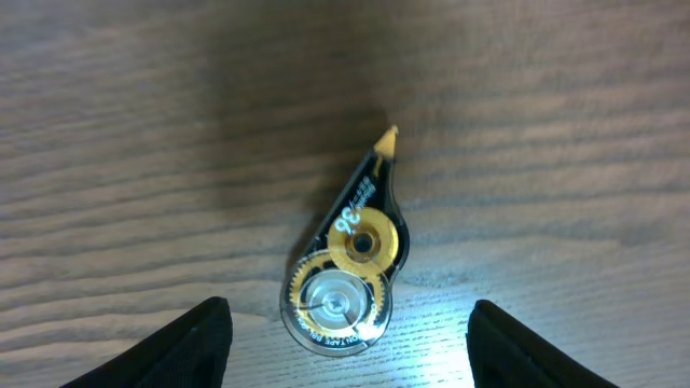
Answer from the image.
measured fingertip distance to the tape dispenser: 48 millimeters
